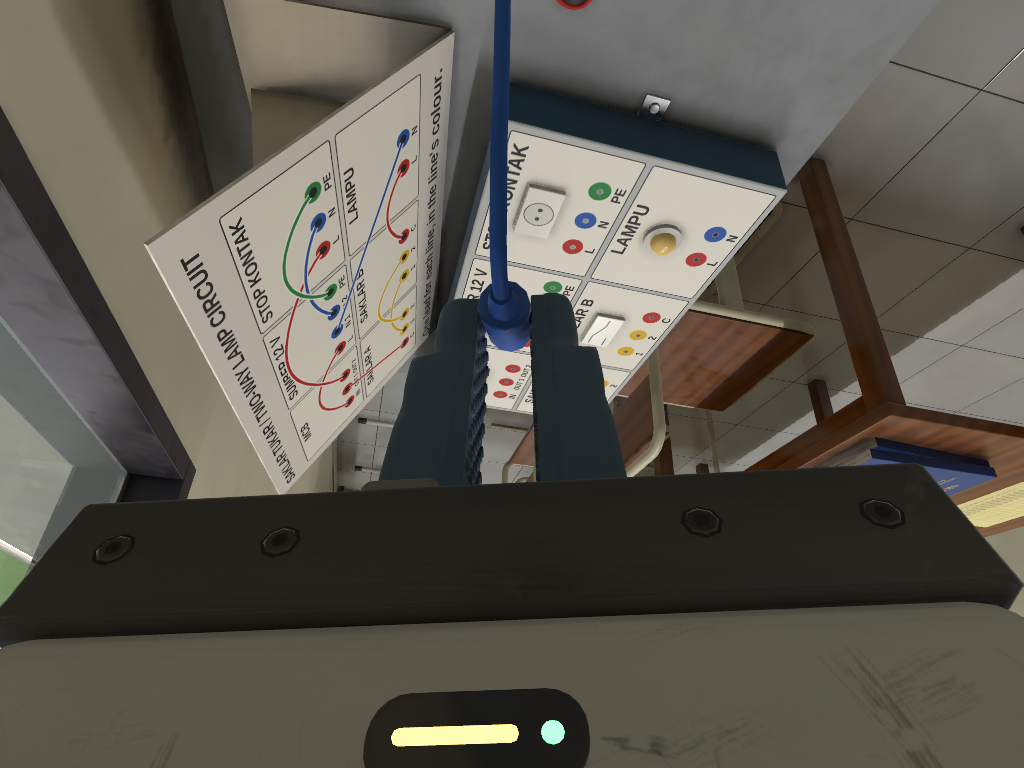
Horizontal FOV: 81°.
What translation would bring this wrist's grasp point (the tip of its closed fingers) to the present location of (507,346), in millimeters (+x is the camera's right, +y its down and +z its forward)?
(0, 5, 2)

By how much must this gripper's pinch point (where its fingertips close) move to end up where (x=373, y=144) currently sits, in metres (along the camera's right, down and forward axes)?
(-0.108, -0.174, 0.310)

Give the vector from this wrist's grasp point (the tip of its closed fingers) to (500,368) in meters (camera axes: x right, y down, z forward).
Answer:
(-0.015, -0.006, 0.669)

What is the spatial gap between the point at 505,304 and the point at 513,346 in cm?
3.2

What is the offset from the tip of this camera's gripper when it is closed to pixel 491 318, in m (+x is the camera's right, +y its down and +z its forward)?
(-0.004, -0.001, -0.018)

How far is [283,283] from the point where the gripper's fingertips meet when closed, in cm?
36.0

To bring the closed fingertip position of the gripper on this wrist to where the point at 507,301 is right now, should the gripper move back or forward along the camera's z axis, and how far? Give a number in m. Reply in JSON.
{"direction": "back", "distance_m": 0.028}

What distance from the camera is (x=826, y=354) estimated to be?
2.268 meters

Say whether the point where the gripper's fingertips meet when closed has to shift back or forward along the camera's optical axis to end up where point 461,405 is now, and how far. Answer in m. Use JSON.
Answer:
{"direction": "back", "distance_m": 0.046}

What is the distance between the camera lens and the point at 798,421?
2.738 m

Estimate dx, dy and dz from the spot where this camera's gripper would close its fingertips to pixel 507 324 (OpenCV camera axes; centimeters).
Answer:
(0.0, 0.1, -1.9)

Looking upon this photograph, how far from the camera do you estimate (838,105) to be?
533mm

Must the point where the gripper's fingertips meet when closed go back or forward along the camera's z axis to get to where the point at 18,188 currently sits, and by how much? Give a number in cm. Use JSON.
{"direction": "forward", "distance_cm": 20.0}

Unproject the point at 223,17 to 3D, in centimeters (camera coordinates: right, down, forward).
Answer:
(-23.5, -29.8, 48.8)

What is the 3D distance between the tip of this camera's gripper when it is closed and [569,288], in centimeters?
52.8

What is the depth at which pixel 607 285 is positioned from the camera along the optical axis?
672 mm

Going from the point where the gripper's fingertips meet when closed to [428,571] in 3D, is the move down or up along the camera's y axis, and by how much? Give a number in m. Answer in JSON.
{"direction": "down", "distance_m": 0.036}

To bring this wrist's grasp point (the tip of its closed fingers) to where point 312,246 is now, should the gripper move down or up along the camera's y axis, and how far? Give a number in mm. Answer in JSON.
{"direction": "up", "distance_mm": 94}
